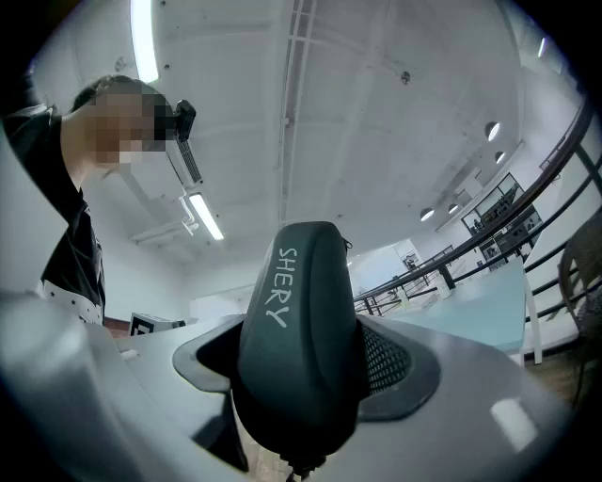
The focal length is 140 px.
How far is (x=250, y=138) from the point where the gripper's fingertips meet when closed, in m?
2.596

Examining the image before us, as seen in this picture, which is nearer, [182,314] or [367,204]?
[182,314]

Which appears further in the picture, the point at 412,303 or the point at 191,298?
the point at 191,298

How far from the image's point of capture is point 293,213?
3910mm

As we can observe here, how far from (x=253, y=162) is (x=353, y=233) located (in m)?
3.704

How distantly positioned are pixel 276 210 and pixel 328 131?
2091 mm

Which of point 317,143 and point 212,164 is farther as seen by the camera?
point 317,143

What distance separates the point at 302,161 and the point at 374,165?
202.1cm

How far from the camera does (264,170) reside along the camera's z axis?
244.7 centimetres

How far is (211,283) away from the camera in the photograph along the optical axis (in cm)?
336.0

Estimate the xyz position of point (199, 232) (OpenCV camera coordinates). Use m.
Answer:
(-2.320, -0.303, 2.877)

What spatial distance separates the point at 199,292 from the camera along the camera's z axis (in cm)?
319.5

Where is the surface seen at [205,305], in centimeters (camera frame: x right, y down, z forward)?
(-282.8, 179.5, 359.2)

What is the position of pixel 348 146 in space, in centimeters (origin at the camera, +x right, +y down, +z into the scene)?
(102.4, -211.4, 260.2)

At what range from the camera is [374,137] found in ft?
8.236

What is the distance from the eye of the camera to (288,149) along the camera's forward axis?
224.9 cm

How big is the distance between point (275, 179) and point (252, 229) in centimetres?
154.8

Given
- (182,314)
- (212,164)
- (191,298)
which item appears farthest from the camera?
(191,298)

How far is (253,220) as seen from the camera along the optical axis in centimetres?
344.7

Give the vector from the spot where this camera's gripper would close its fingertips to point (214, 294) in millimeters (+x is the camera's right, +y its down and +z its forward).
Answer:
(-2240, 1234, 3197)

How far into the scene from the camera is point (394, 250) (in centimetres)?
655.1

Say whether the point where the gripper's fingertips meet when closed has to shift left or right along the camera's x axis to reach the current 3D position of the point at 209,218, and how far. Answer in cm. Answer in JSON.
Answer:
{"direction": "left", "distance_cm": 155.5}

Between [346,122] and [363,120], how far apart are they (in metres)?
0.392

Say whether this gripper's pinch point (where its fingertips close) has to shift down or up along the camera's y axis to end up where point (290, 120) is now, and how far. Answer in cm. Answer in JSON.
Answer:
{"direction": "up", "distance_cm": 202.5}

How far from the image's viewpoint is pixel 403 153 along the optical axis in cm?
301.8

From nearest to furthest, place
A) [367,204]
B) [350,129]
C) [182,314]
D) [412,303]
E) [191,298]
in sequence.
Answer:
[412,303]
[350,129]
[182,314]
[191,298]
[367,204]

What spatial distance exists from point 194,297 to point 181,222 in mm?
2289
